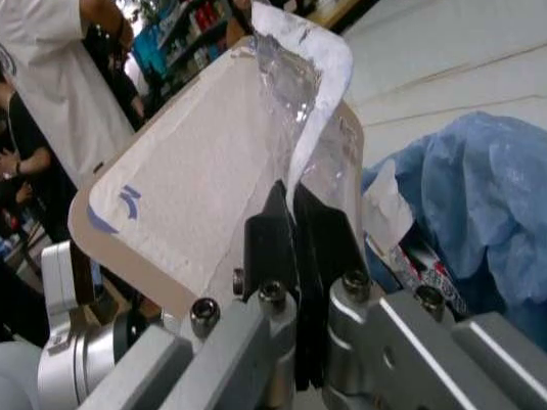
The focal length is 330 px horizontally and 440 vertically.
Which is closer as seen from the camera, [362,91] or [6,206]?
[362,91]

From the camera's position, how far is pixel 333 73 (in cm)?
13.4

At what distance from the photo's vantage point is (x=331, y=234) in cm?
11.2

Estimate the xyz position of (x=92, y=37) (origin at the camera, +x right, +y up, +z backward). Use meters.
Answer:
(-0.708, 0.492, -1.239)

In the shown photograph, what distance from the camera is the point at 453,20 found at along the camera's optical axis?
59.0 centimetres

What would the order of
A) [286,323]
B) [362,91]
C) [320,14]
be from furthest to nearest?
[320,14] → [362,91] → [286,323]

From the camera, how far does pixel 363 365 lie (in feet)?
0.297

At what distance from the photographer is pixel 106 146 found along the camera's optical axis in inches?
48.88

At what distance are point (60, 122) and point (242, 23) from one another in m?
1.475

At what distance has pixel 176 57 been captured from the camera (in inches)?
142.70

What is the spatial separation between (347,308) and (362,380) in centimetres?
1.6

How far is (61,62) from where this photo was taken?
1129 millimetres

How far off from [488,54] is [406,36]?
0.255m

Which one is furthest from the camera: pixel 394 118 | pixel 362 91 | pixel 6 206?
pixel 6 206

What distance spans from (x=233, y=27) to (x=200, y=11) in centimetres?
70.7

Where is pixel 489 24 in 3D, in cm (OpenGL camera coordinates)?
(31.8, 20.1, -50.2)

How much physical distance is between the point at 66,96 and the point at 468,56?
1.249m

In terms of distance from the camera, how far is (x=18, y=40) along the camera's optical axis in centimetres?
105.4

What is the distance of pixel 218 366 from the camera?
0.069 m

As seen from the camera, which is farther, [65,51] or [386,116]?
[65,51]

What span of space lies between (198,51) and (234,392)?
348.6 centimetres

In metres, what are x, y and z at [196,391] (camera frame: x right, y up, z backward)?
(-0.015, -0.027, -0.064)

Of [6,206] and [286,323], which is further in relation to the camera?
[6,206]
